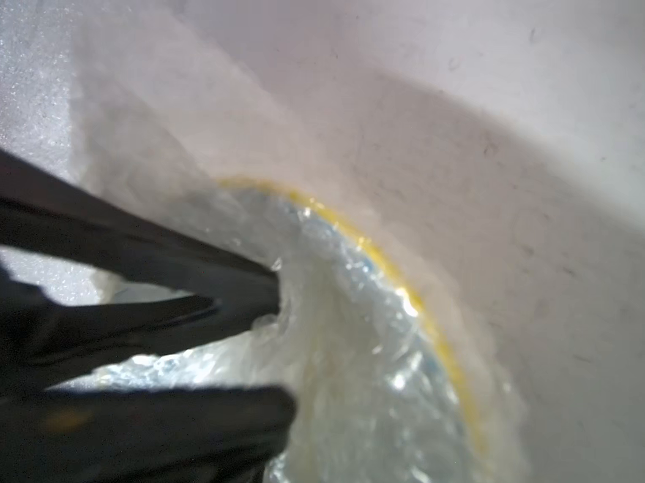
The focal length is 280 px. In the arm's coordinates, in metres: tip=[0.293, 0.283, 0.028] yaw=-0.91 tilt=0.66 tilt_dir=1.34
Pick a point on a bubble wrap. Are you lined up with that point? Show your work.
Bubble wrap: at (424, 449)
Going straight down, the gripper lands at: (378, 390)
Offset right in the picture ≈ 0.022 m
Offset up in the picture ≈ -0.006 m
Picture right, in the arm's axes = (cos(yaw), sin(yaw)) = (cos(-0.91), sin(-0.91)) = (0.614, -0.790)
Picture up, in the arm's axes = (-sin(yaw), cos(yaw)) = (0.790, 0.614)
Move = offset right * picture right + offset up * picture up = 0.022 * (0.614, -0.790) + (-0.006) * (0.790, 0.614) = (0.009, -0.021) m
New position = tip + move = (0.293, 0.283) + (0.009, -0.021) = (0.302, 0.262) m
Distance to move = sqrt(0.009^2 + (-0.021)^2) = 0.023 m
Lined up (within 0.02 m)? 0.023 >= 0.02, so no
